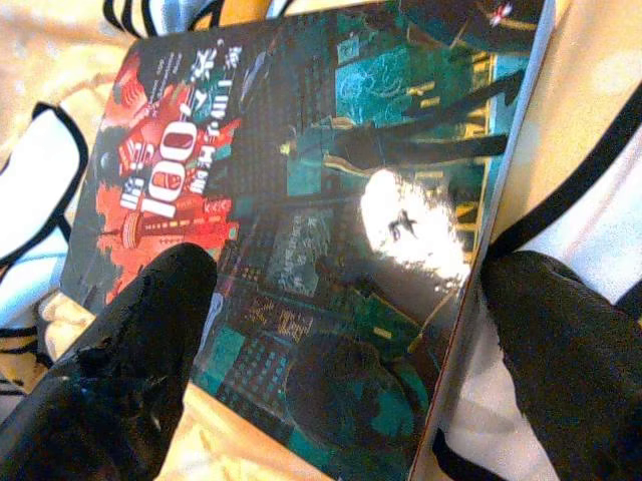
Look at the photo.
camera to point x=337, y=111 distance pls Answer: 0.117m.
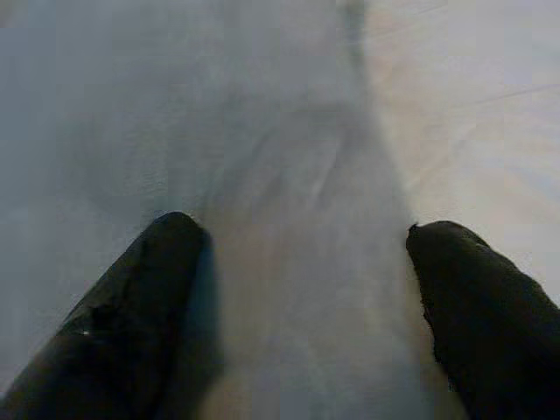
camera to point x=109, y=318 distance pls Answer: 0.059m.
